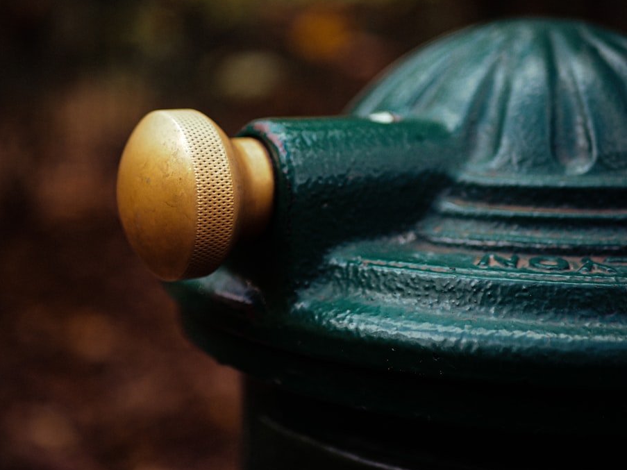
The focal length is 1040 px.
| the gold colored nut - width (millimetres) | 45 |
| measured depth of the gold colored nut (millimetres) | 271 |
